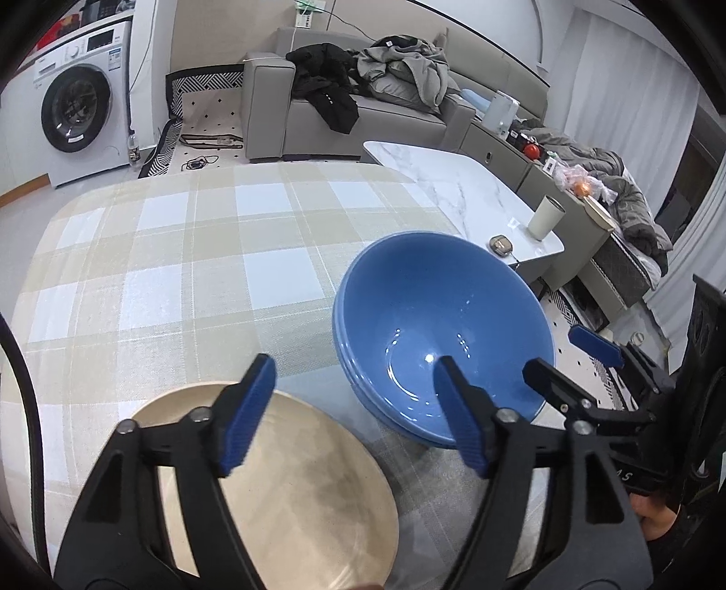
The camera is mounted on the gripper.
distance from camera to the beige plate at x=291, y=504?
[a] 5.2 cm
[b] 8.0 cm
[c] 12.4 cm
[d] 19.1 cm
d
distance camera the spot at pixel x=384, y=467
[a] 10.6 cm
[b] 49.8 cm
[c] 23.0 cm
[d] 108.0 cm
c
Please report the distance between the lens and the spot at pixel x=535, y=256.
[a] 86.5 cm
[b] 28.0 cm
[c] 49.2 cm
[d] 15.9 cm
a
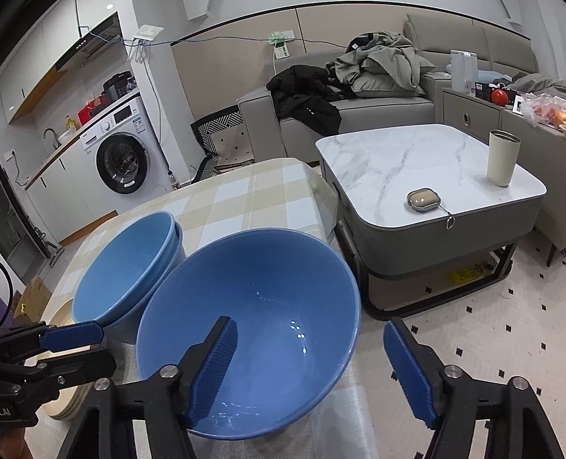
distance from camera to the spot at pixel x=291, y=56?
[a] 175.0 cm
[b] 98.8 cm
a
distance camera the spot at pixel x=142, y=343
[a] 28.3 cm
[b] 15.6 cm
b
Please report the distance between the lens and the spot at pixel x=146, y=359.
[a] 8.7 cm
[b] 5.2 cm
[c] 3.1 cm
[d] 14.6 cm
d
